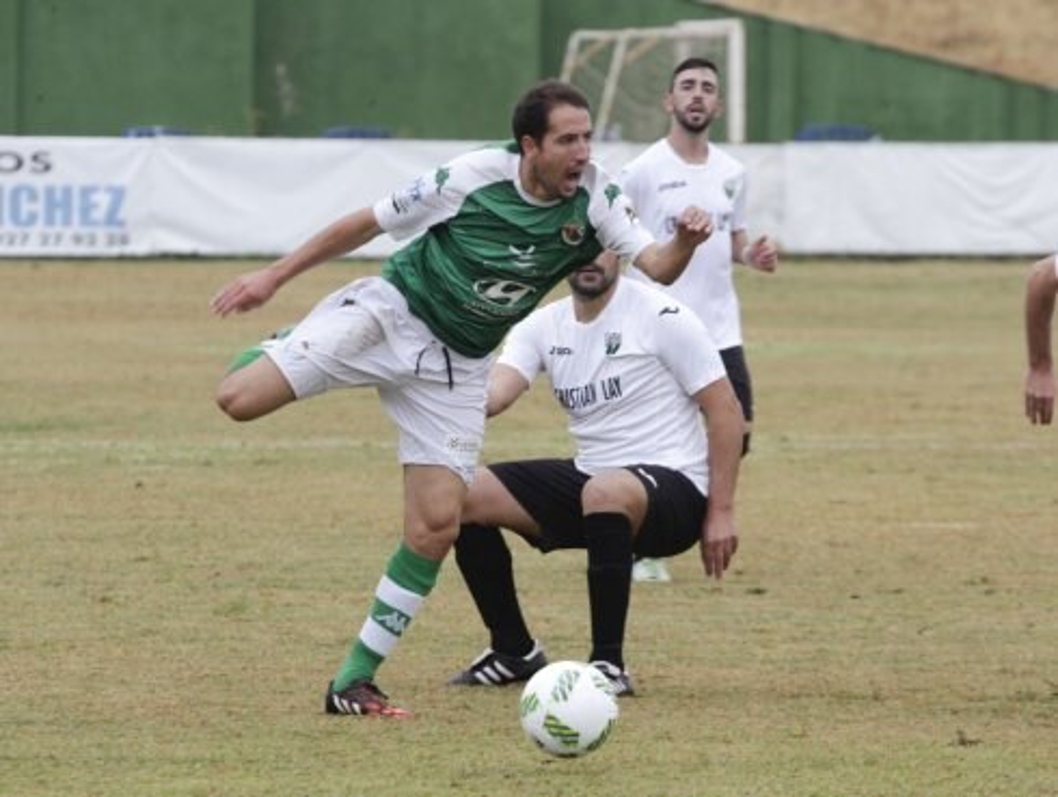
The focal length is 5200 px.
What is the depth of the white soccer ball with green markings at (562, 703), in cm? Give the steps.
Opposite edges: (518, 708), (618, 708)
Physical size ~ 28.9 cm
Size in pixels = 618 - 518 = 100 px
Distance from the camera = focal length * physical size / size in pixels = 5200 * 28.9 / 100 = 1502.8 cm
